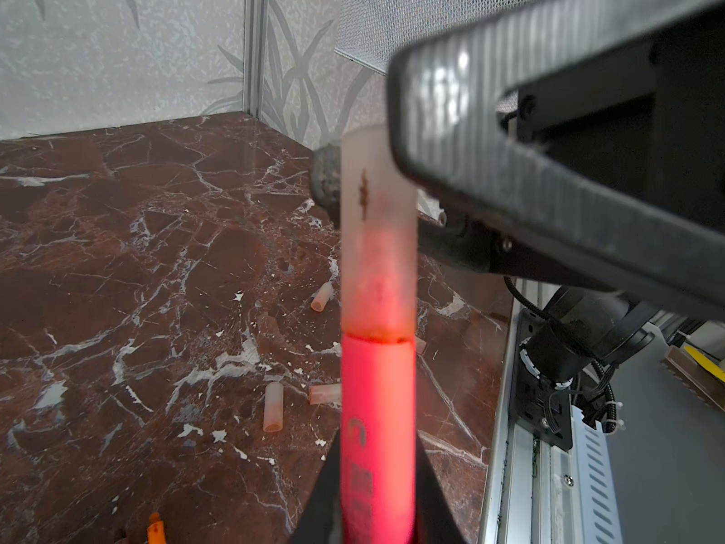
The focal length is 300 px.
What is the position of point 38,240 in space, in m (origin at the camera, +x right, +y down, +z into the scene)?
(-0.336, -0.030, 0.338)

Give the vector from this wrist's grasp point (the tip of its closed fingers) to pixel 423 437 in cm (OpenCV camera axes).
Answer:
(5.6, 10.0, 19.9)

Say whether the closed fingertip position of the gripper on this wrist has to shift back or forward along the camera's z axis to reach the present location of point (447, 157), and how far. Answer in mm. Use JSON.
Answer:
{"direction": "back", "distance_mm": 53}

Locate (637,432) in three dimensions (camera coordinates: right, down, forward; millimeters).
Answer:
(344, 187, 361)

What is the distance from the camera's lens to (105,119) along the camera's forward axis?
557mm

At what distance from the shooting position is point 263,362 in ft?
1.005

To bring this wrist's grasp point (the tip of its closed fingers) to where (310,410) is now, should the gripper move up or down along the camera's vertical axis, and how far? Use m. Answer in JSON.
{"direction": "down", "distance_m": 0.069}

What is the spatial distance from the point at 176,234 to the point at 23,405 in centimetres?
20.9

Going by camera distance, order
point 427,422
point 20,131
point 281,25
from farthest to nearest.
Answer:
point 281,25 > point 20,131 > point 427,422

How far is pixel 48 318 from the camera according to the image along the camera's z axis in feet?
0.933

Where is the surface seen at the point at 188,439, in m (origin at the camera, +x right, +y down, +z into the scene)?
(-0.134, 0.122, 0.246)

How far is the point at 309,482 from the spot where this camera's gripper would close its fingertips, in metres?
0.189

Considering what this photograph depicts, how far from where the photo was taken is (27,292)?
0.972 ft

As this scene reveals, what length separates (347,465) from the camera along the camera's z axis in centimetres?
6.0

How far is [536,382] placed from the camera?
36.5 cm

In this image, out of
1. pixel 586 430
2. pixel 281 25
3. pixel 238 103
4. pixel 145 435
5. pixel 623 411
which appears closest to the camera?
pixel 145 435

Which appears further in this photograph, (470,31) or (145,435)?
(145,435)

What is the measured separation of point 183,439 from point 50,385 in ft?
0.357

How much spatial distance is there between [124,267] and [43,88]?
13.76 inches

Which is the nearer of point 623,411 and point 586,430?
point 586,430

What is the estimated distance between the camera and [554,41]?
1.63 inches

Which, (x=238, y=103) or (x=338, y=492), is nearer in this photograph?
(x=338, y=492)

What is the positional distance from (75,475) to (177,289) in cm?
16.6

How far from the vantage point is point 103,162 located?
0.458 meters

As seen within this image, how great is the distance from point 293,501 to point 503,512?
18.5 centimetres

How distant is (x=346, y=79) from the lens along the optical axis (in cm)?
66.7
